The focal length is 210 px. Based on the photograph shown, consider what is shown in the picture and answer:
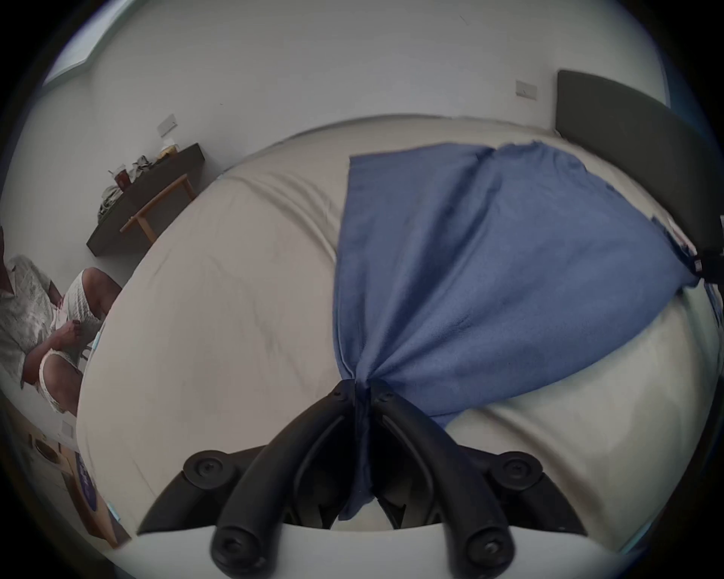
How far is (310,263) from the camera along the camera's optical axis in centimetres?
21.9

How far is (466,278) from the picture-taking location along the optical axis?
0.142 meters

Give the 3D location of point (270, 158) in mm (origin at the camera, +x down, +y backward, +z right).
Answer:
(-511, -679, -354)

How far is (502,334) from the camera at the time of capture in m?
0.117

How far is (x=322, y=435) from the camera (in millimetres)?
62

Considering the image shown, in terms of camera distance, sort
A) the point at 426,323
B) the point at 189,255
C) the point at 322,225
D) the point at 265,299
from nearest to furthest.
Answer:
the point at 426,323 < the point at 265,299 < the point at 322,225 < the point at 189,255

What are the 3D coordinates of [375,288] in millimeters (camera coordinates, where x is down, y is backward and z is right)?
(-1, -167, 10)

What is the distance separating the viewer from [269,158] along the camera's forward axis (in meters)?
0.693

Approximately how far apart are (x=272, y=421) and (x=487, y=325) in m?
0.160

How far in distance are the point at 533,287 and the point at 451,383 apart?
99mm

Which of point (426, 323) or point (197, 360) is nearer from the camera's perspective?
point (426, 323)

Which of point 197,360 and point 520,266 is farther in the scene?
point 197,360

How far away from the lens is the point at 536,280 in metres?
0.131

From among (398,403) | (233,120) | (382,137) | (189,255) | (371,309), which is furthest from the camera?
(233,120)

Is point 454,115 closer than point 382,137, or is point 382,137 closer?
point 382,137

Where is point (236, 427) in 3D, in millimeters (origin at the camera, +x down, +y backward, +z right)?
(104, -123, -96)

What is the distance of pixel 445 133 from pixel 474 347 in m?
0.709

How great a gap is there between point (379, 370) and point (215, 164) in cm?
155.7

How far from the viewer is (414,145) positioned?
0.458m

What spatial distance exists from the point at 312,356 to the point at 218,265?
21.8 cm

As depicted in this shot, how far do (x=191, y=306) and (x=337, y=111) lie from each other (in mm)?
1169

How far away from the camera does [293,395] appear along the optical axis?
5.32 inches

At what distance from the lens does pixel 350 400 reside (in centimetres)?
8.5
